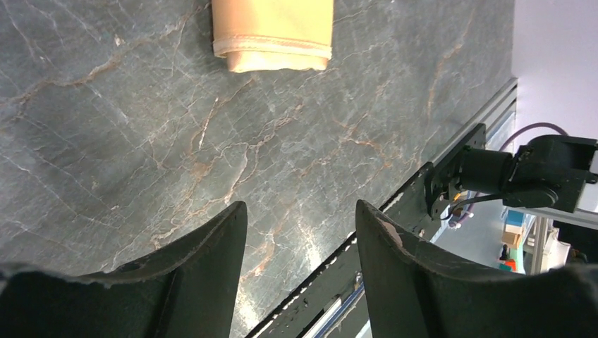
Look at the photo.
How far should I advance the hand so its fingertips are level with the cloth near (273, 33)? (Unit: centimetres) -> 8.2
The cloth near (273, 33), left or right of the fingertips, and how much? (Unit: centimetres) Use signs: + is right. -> -1.4
